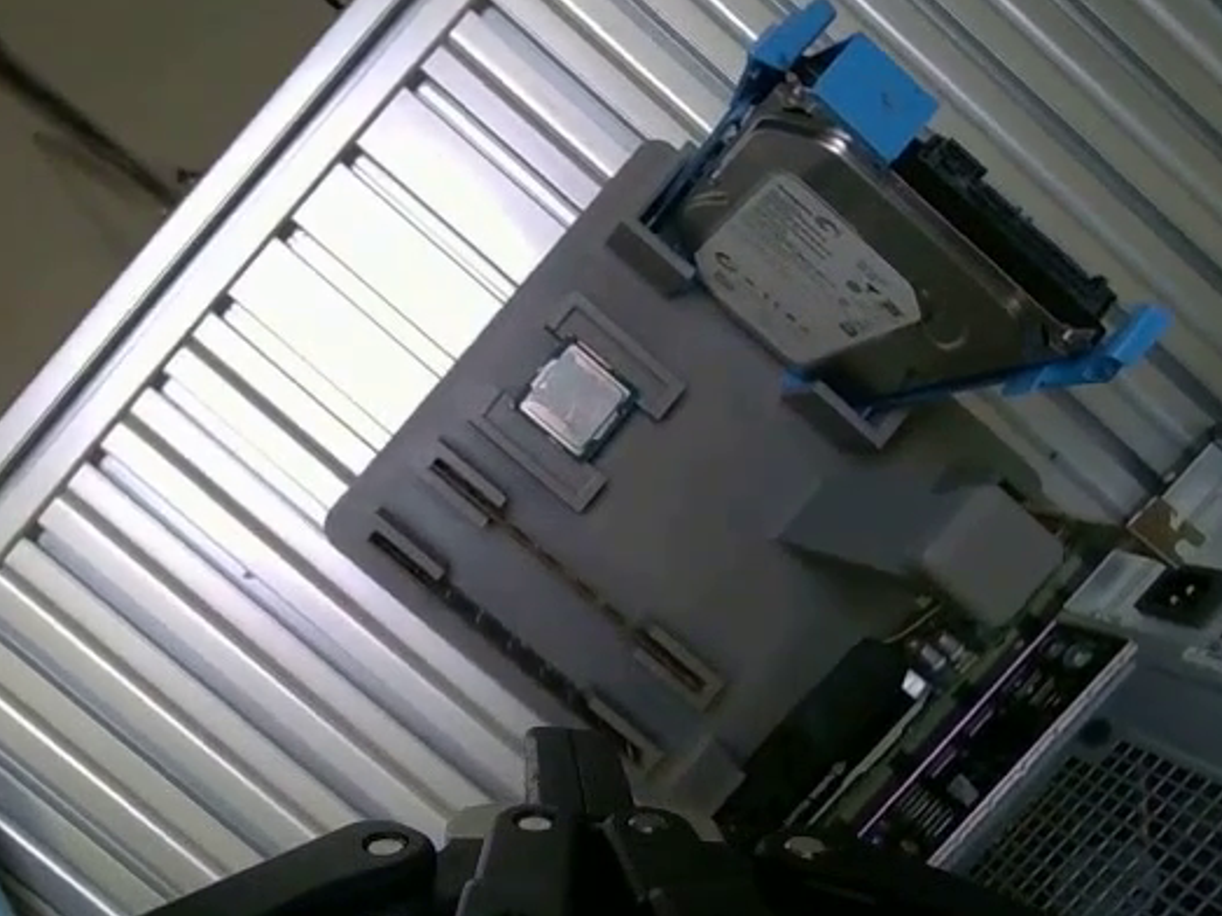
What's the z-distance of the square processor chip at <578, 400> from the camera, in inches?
Approx. 14.0 in.
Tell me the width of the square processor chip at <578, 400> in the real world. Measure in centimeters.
Approx. 3.6 cm.
